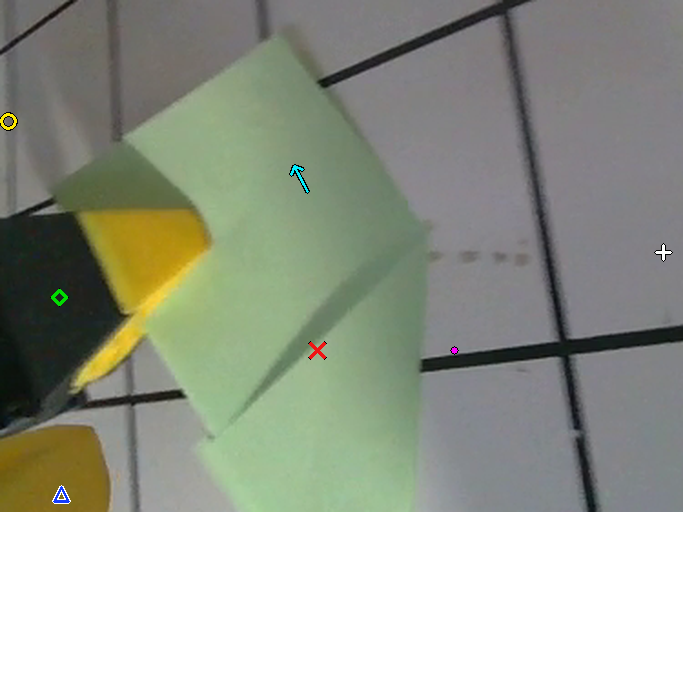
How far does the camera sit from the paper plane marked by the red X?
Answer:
about 24 cm
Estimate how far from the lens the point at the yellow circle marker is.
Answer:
about 41 cm
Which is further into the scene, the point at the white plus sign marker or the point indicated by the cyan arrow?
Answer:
the point indicated by the cyan arrow
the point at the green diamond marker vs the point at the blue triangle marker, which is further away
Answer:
the point at the green diamond marker
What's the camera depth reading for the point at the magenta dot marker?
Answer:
about 21 cm
